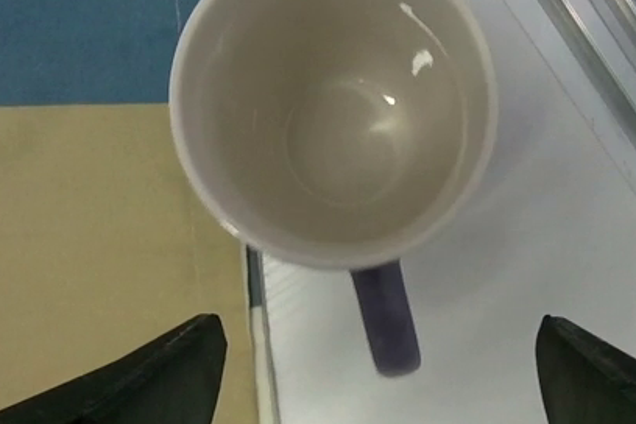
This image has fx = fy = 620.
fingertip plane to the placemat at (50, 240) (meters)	0.077
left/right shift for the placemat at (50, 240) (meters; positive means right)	-0.131
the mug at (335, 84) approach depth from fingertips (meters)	0.123
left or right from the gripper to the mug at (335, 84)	left
